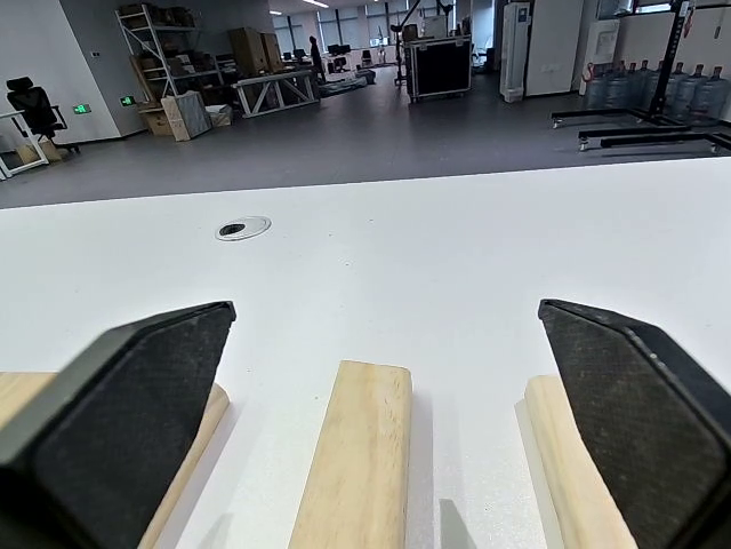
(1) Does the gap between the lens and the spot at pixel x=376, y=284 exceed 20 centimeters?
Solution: Yes
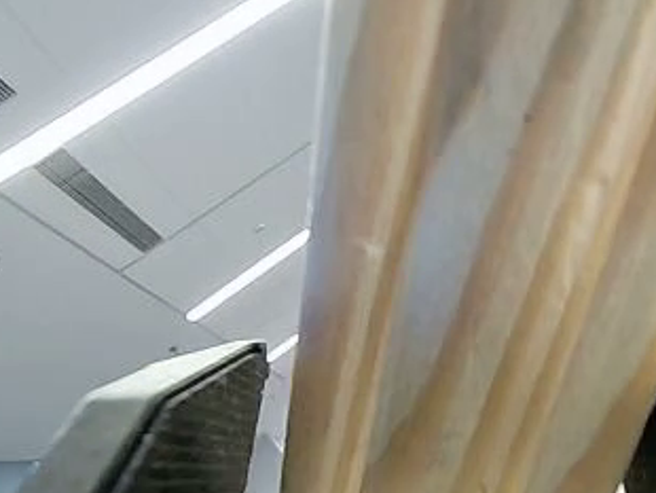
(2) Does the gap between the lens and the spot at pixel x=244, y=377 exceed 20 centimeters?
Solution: No
